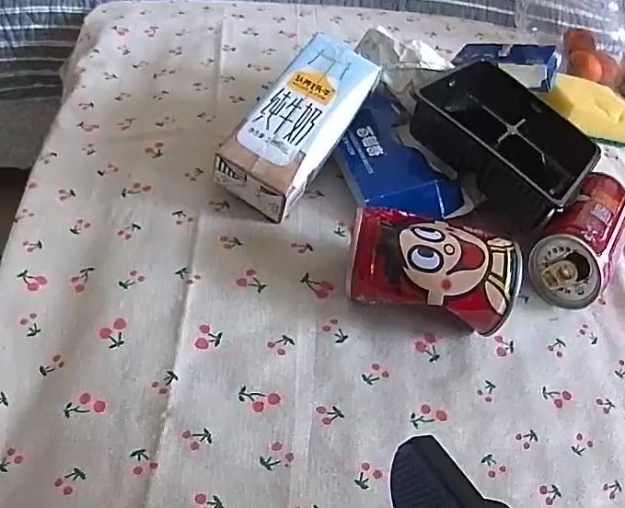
Prompt: So how far away from us is the spot at (60, 145) in this picture, in cm? Roughly is fine. Answer in a sentence.
Response: From the look of it, the spot at (60, 145) is 37 cm from the camera.

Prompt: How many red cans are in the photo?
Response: There are two red cans.

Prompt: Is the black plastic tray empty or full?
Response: Empty

Prompt: Estimate the real-world distance between the milk carton at (296, 124) and the blue wrapper at (388, 170). I need it in cm. Roughly is fine. Answer in a sentence.
Response: Between the milk carton at (296, 124) and the blue wrapper at (388, 170), the distance is 7 cm.

Prompt: closer one? the blue wrapper at (388, 170) / the cartoon can at (434, 267)
Answer in a sentence.
Response: Depth-wise, of the blue wrapper at (388, 170) and the cartoon can at (434, 267), the nearer is the cartoon can.

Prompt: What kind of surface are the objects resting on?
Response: A white cloth with a cherry print

Prompt: The opened can at (582, 239) is how far from the camera, in cm? Roughly is fine. Answer in a sentence.
Response: Measured from the camera, the opened can at (582, 239) is 29 cm away.

